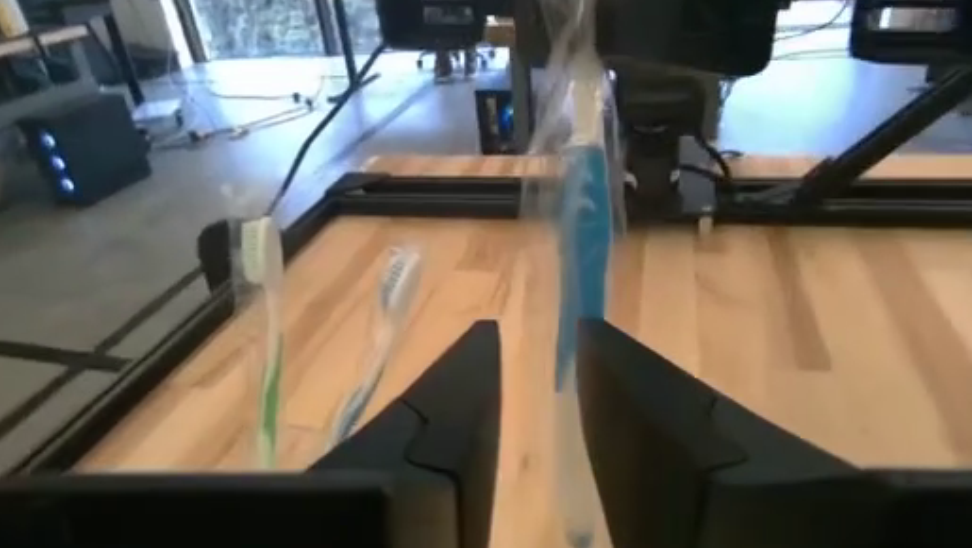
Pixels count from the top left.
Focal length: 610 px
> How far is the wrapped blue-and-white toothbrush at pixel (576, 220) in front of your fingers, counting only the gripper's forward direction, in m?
0.014
